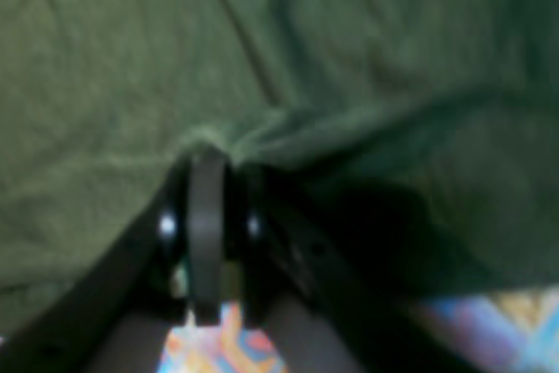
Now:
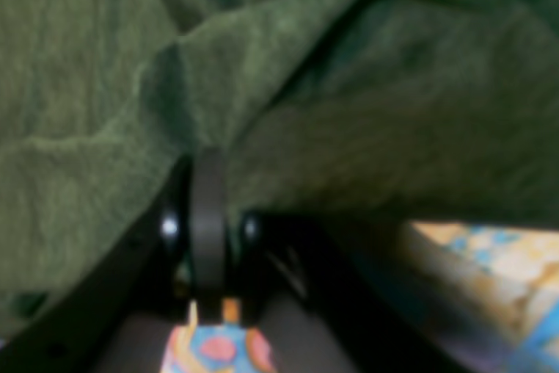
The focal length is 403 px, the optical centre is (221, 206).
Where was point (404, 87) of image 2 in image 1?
[448, 122]
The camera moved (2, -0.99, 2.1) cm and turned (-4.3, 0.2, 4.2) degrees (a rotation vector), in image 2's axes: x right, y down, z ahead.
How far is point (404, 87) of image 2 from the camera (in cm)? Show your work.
Match in image 1: (448, 122)
Lens distortion: small
With the camera's turn undone = (448, 122) rotated by (4.3, -0.2, -4.2) degrees = (443, 73)
Shift in x = 443 - 404 = 39 px
Pixels from centre = 443 - 221 = 222 px
Depth = (focal length · move right - pixels from centre · move ahead) / shift = (403 · 2 - 222 · 2.1) / 39 = (806 - 466.2) / 39 = 339.8 / 39 = 8.7 cm
